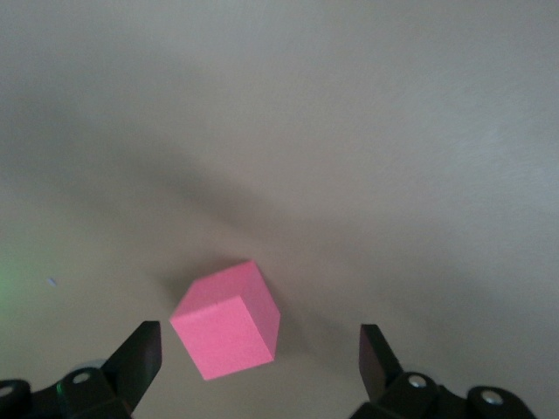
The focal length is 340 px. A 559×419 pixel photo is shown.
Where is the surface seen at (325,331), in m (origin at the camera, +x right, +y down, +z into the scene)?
(0.039, 0.107, 0.305)

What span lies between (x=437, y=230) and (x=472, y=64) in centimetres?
12.2

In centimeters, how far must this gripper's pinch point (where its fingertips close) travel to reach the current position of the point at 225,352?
9.8

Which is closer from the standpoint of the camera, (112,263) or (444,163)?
(444,163)

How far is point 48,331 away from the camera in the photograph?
335 millimetres

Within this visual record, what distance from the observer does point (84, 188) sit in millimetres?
285

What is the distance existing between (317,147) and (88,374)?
20.2cm

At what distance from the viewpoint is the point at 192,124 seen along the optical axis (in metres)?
0.261

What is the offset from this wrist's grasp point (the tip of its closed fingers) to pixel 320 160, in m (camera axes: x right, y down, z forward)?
(0.040, -0.103, 0.095)

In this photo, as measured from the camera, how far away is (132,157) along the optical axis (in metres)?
0.273

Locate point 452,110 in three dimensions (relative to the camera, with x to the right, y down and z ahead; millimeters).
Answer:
(122, -73, 240)

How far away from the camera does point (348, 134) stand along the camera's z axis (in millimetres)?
252

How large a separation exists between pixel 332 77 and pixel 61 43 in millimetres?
204

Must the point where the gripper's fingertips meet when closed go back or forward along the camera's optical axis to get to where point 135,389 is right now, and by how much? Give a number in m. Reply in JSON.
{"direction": "back", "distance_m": 0.039}

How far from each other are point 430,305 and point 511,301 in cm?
6.5

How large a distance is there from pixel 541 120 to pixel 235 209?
233mm

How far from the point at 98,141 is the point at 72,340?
206 millimetres

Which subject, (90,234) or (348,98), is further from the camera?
(90,234)

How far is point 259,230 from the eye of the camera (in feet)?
0.924

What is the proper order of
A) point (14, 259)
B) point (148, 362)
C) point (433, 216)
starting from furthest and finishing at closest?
1. point (14, 259)
2. point (433, 216)
3. point (148, 362)

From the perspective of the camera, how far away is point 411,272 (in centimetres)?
27.9

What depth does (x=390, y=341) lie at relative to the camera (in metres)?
0.301

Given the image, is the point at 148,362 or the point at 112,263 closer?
the point at 148,362

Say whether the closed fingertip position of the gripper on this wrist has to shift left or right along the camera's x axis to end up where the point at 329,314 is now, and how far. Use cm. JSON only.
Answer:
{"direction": "right", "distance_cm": 5.2}

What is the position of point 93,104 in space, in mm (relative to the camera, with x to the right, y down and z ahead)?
(-147, -85, 263)

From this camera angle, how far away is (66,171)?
282 mm

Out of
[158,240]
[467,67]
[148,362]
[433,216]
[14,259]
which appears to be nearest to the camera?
[148,362]
